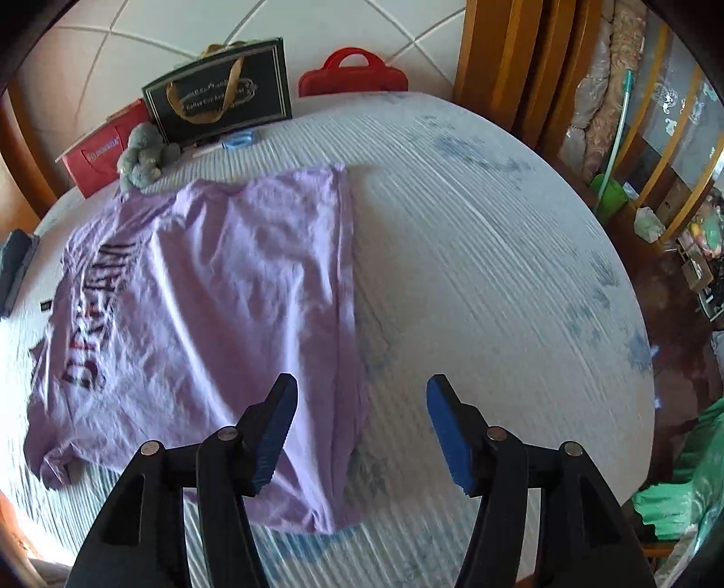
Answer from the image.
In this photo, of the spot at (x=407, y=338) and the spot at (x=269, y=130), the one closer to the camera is the spot at (x=407, y=338).
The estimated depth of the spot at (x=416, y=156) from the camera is 0.373 m.
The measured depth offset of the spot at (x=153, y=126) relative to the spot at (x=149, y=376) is 0.129 m.
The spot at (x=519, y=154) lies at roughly 0.408 m from the camera.
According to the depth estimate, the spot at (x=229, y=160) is 0.380 m from the camera.
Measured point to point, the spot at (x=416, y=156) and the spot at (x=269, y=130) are 0.283 m apart.
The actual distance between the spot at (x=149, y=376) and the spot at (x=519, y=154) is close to 0.653 m.
